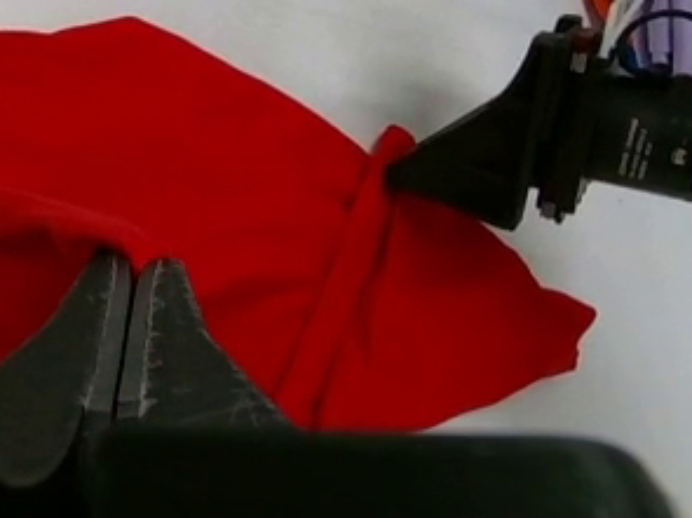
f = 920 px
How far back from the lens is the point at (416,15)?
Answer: 60.9 cm
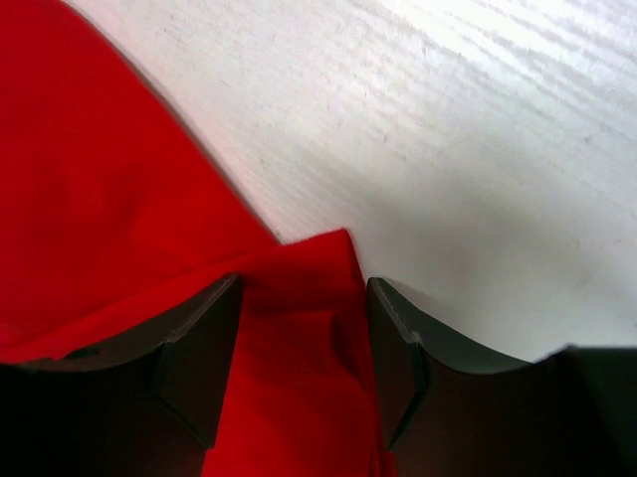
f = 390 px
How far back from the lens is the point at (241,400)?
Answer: 18.1 cm
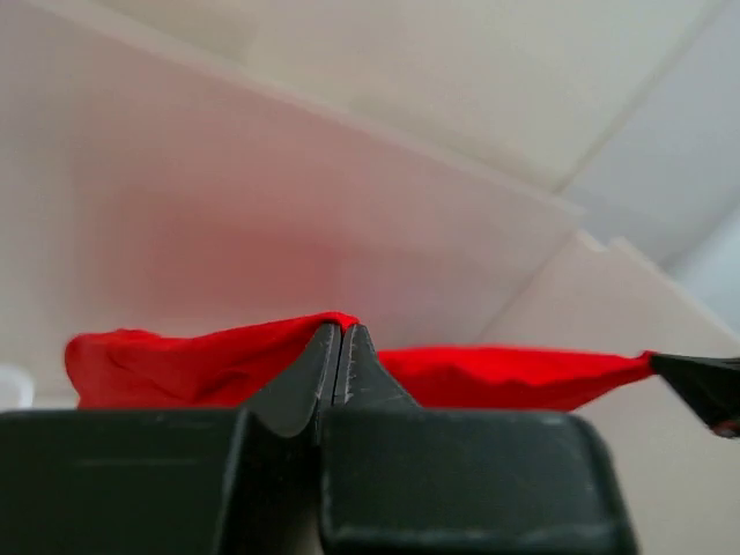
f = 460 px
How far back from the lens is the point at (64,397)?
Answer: 68.0 cm
